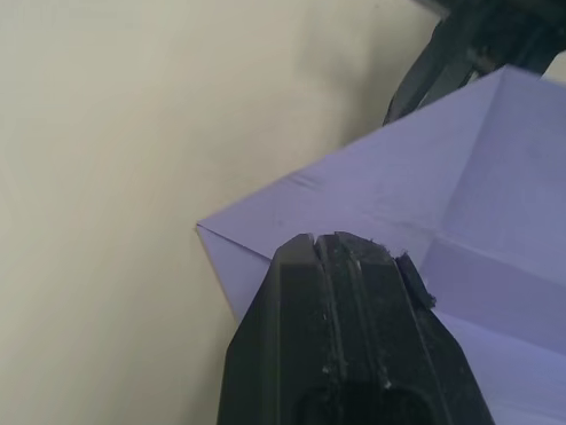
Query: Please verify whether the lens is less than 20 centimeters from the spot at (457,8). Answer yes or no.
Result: yes
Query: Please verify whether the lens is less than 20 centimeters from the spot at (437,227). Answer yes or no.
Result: yes
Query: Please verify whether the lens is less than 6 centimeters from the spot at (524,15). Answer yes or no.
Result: no
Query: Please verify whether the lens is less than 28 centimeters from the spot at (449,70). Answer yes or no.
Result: yes
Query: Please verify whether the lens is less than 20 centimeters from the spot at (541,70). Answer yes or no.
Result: yes
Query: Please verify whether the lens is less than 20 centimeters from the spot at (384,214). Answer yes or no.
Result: yes
